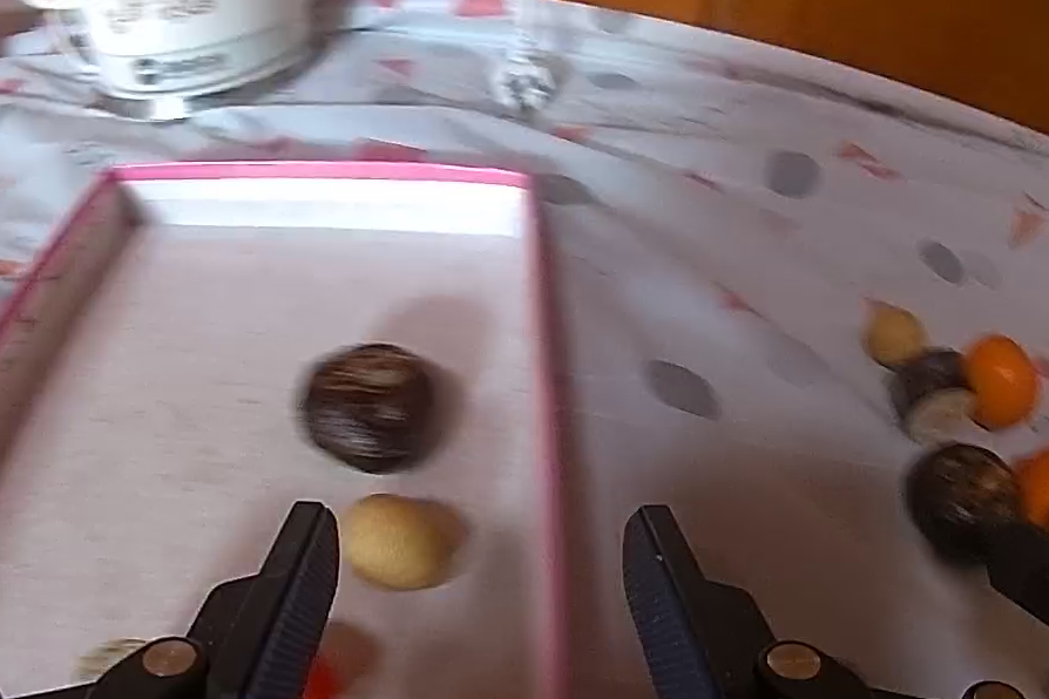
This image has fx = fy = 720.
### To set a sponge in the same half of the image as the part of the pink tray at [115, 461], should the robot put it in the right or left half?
Left

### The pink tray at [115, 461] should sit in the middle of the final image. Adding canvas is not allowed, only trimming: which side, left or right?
Right

